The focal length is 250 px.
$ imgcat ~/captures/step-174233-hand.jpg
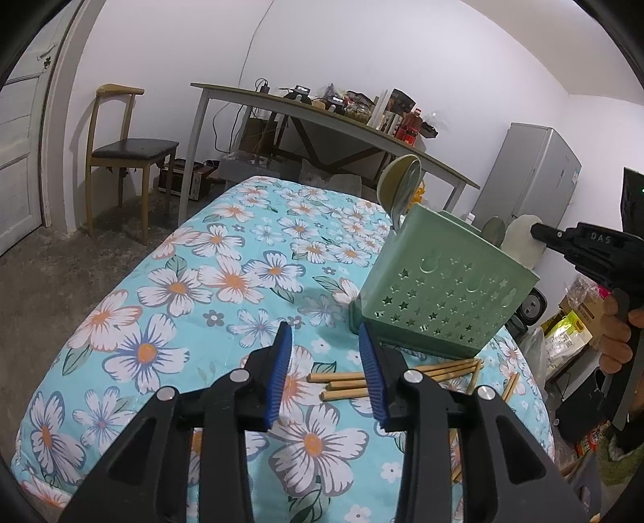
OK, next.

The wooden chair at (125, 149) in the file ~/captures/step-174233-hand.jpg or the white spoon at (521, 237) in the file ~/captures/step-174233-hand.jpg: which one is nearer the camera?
The white spoon.
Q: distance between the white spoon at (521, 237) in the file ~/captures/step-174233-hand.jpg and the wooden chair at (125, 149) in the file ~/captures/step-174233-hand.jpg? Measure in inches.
Approximately 50.3 inches.
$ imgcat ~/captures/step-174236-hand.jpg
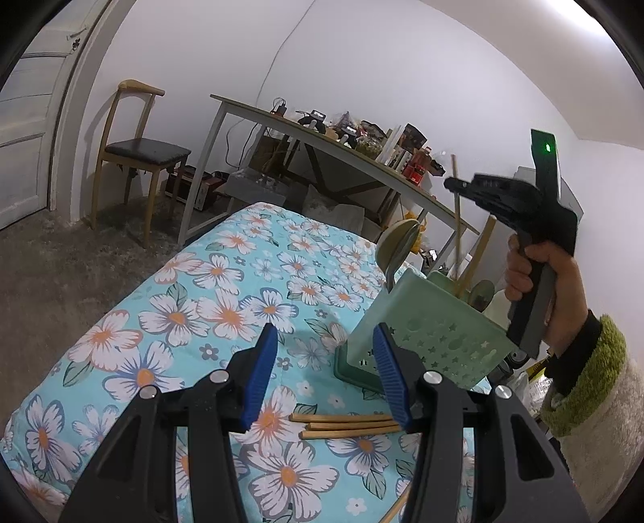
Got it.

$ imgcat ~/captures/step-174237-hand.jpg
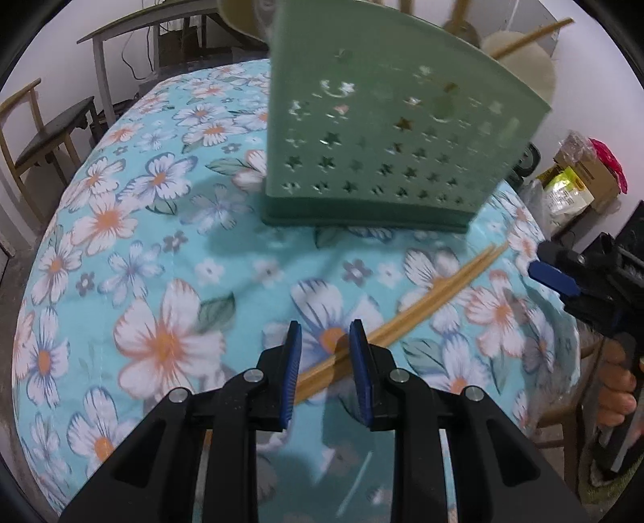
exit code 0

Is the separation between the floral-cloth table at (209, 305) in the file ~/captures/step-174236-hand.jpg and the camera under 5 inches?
No.
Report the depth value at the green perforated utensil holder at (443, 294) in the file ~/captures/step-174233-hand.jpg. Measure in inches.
Approximately 8.7 inches.
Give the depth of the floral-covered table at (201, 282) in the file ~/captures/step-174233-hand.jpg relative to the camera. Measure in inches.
Approximately 8.6 inches.
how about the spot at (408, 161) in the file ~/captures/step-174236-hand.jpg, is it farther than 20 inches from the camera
Yes.
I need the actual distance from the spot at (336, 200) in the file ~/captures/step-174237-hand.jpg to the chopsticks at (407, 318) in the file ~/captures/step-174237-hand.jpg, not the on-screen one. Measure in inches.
Approximately 3.5 inches.
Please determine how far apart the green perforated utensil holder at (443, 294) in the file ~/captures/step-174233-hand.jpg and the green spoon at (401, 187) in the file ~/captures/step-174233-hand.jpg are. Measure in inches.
Approximately 4.3 inches.
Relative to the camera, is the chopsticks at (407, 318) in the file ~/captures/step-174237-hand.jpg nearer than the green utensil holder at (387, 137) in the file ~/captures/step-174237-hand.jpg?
No.
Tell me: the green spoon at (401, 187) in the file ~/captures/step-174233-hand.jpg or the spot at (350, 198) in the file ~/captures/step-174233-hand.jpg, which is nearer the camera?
The green spoon at (401, 187) in the file ~/captures/step-174233-hand.jpg.
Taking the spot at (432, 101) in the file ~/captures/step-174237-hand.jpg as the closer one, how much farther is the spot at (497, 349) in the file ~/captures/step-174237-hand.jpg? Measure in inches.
Approximately 1.6 inches.
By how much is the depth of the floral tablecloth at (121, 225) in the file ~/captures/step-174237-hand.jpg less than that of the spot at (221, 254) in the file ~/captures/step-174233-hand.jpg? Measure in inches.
5.0 inches.
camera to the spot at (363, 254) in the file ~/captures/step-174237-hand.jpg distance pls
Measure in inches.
Approximately 6.3 inches.
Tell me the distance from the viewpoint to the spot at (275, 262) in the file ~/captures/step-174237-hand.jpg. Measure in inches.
Approximately 5.8 inches.
